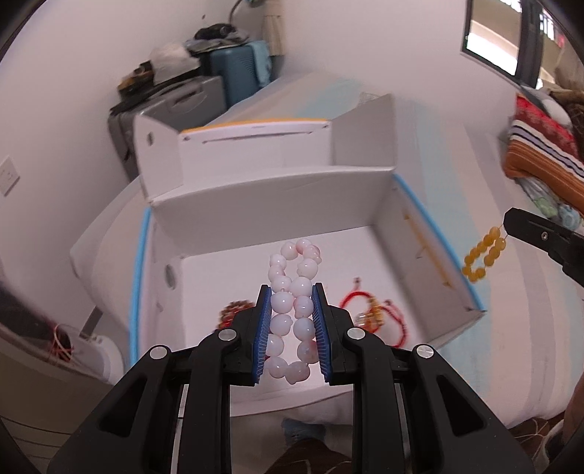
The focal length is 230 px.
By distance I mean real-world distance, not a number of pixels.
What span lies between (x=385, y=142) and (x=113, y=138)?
874 mm

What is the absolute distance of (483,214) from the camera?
0.44 meters

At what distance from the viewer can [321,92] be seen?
2.845 feet

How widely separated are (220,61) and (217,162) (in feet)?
2.10

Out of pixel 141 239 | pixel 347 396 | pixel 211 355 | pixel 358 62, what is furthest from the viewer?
pixel 358 62

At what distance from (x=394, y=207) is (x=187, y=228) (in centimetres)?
29.0

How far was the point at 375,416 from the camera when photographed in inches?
1.58

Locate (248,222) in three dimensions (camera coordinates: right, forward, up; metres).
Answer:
(-0.059, 0.303, 0.020)

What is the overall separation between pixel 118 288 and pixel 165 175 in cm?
20.4

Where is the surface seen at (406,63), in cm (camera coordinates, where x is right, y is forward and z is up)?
(58.3, 79.5, 88.3)

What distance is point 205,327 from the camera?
26.1cm

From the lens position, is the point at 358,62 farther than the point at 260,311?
Yes

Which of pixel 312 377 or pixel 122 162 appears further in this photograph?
pixel 122 162

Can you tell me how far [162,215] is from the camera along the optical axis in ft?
0.82

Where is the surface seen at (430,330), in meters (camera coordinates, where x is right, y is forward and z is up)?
(0.189, 0.249, -0.126)

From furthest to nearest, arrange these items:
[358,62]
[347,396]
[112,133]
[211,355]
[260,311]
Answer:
[358,62] > [112,133] > [347,396] > [260,311] > [211,355]

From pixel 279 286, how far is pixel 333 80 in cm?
119.2

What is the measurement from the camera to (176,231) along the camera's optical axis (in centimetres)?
27.7

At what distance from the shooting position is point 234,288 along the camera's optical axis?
298 mm

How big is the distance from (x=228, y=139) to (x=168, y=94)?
1.379 ft

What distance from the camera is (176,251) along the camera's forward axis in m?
0.30

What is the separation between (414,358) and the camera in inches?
2.37

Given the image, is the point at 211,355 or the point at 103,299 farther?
the point at 103,299
